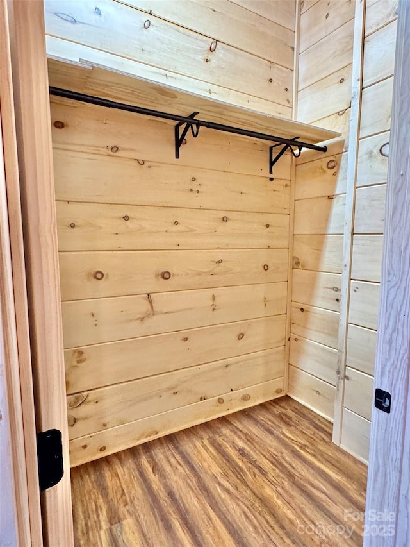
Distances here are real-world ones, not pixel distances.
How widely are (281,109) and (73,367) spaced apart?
191cm

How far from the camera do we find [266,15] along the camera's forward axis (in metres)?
1.77

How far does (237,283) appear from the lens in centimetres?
189

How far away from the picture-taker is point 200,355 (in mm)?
1810

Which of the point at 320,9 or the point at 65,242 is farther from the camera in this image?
the point at 320,9

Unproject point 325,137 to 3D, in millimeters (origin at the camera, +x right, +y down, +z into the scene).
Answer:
(682, -771, 1712)

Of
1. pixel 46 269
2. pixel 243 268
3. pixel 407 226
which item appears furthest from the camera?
pixel 243 268

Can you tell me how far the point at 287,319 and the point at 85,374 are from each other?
1340mm

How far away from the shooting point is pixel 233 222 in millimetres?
1818

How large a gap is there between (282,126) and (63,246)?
4.15 feet

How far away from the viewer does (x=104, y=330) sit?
4.97 feet

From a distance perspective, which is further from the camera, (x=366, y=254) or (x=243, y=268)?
(x=243, y=268)

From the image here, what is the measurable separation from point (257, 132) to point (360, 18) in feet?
2.26

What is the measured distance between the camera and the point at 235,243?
1844mm

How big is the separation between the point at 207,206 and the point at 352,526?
1601 mm

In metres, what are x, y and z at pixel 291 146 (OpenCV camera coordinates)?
(0.55, -0.81, 1.92)

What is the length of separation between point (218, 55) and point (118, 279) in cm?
133

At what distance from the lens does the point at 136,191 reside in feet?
4.97

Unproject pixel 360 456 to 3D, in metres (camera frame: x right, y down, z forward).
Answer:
(0.81, 0.96, 1.58)

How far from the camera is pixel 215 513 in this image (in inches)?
50.1

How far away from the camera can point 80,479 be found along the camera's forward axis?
1434mm

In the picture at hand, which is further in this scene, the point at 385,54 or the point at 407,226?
the point at 385,54

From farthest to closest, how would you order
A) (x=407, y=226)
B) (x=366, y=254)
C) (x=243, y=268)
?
(x=243, y=268) > (x=366, y=254) > (x=407, y=226)
